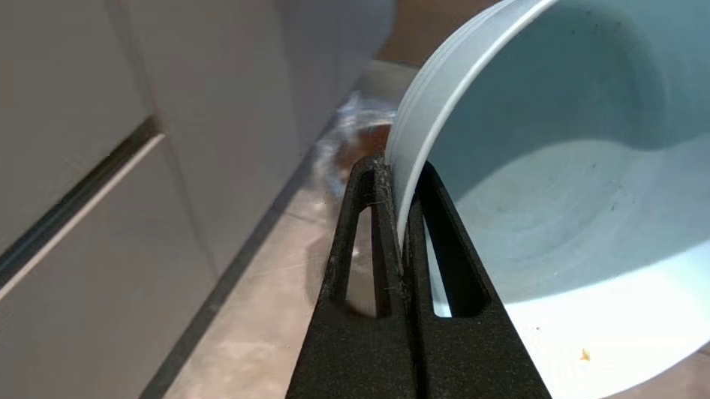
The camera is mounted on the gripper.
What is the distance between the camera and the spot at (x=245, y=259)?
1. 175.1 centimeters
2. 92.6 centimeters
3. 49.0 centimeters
2

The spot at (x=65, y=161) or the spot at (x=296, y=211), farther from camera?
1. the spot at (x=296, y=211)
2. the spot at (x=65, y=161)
1

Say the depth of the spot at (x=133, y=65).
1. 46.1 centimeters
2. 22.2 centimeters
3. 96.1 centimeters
1

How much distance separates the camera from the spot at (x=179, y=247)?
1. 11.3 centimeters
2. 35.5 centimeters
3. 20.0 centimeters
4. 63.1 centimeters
4

